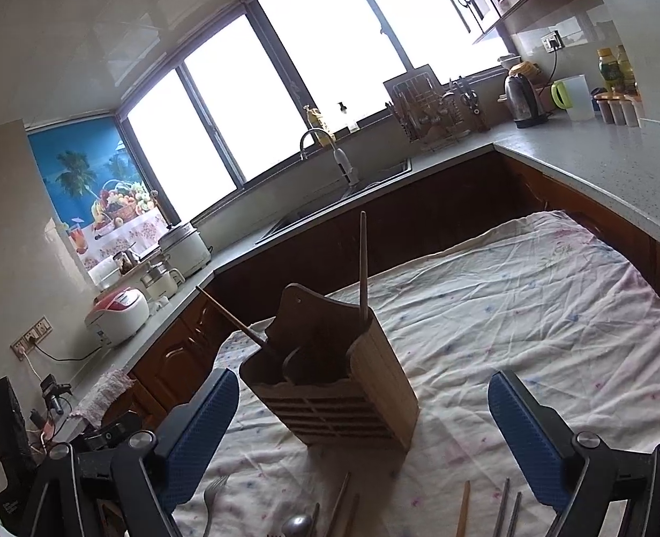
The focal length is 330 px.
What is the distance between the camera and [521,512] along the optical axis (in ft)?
0.573

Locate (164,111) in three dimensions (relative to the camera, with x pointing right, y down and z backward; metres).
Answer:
(-1.273, -1.180, -2.069)

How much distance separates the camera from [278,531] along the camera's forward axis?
0.268m

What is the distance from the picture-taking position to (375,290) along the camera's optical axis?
2.033 ft

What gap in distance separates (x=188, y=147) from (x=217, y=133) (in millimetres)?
270

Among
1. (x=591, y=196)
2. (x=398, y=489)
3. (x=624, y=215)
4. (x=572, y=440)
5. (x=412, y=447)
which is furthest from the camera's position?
(x=591, y=196)

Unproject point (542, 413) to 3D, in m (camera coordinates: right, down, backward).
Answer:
(0.060, 0.042, -0.073)

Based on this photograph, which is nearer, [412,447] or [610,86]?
[412,447]

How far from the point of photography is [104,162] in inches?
74.93

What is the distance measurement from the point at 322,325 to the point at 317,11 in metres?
2.106

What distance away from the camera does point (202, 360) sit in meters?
1.361

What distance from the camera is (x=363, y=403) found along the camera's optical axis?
0.275 meters

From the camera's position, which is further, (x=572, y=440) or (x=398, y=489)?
(x=398, y=489)

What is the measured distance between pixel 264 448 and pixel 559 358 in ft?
1.275

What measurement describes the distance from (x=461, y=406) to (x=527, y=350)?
0.101 meters

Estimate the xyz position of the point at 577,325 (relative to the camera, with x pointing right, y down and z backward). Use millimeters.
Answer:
(283, 64, -298)

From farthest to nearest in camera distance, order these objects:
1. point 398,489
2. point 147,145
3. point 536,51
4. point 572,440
point 147,145
point 536,51
point 398,489
point 572,440

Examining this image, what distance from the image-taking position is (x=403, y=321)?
0.508 metres

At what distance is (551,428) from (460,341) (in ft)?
1.151

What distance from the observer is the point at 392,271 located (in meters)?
0.634

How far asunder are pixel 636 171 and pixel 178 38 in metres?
2.584

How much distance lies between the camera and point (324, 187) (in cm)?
191.2
